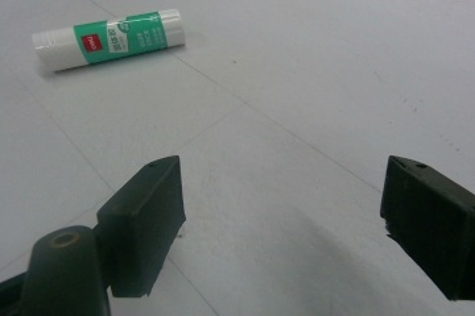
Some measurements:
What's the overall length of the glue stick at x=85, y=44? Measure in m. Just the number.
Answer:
0.096
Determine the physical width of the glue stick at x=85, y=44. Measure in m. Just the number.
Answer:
0.024
